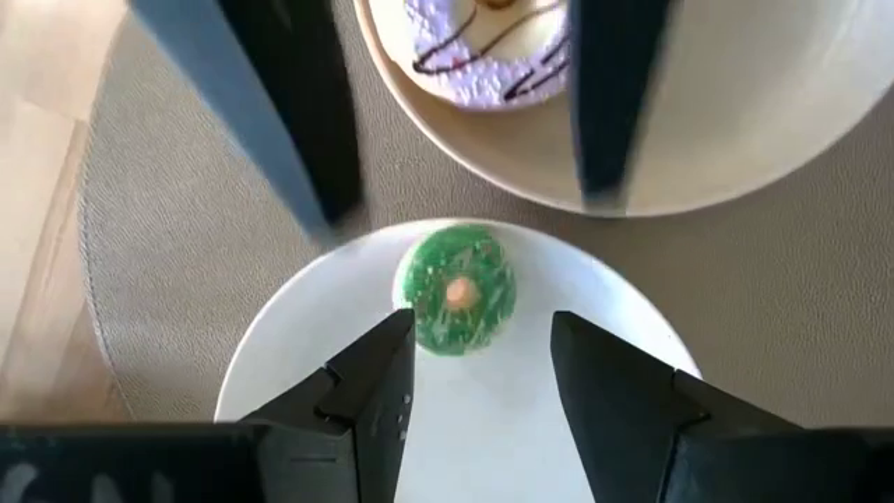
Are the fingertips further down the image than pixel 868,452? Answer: No.
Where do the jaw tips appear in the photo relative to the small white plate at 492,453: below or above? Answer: The jaw tips appear above the small white plate at 492,453 in the photo.
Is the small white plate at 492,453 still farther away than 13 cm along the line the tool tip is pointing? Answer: No.
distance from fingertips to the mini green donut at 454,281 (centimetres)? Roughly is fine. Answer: It's 5 cm.
